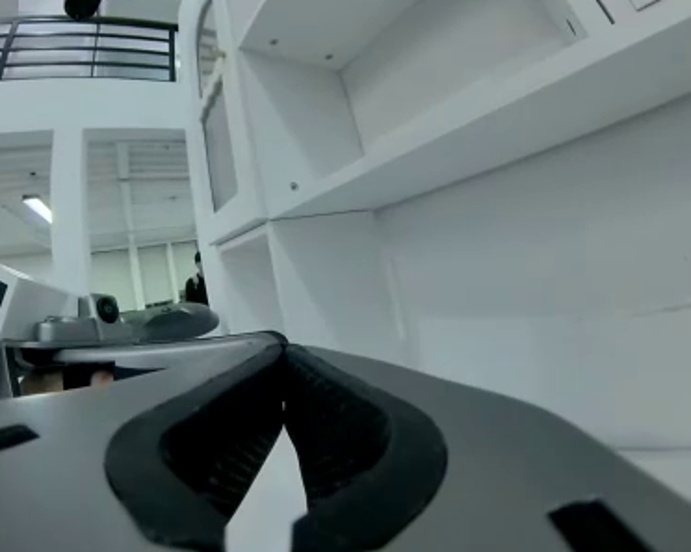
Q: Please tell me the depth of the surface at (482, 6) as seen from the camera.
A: around 11.0 inches
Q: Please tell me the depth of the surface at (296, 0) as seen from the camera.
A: around 11.3 inches
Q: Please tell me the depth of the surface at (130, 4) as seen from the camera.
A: around 61.1 inches
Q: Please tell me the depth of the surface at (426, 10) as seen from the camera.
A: around 13.2 inches
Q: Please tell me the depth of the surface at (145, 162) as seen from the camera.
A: around 86.7 inches
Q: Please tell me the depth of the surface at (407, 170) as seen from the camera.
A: around 10.3 inches
